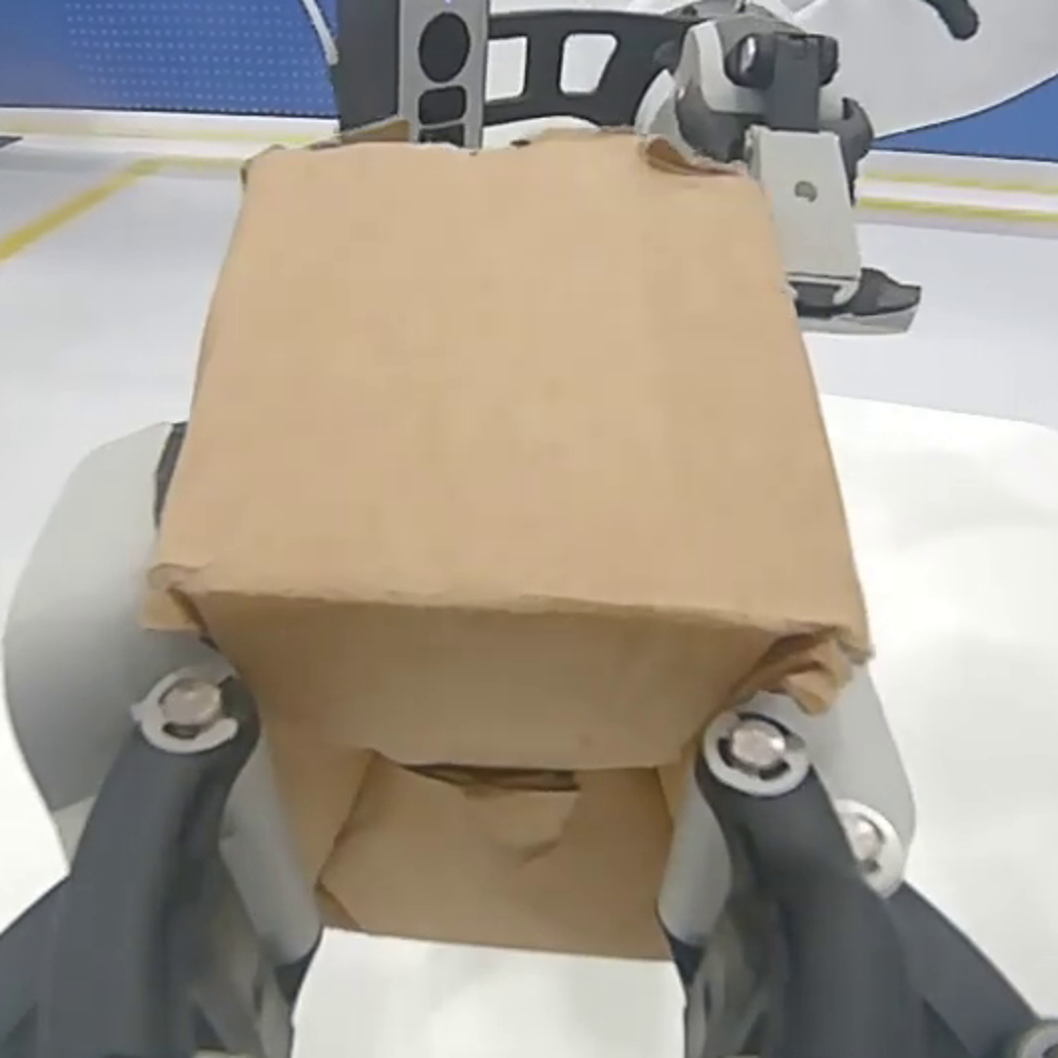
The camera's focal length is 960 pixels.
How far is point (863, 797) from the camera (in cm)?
9.6
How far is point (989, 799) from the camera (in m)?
0.41
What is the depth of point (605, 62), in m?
0.32
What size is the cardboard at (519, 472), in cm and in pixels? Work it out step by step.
True size ≈ 11.0 cm
Endpoints: (478, 940), (549, 139)
Size in pixels = √((549 − 478)² + (940 − 139)²) = 804 px
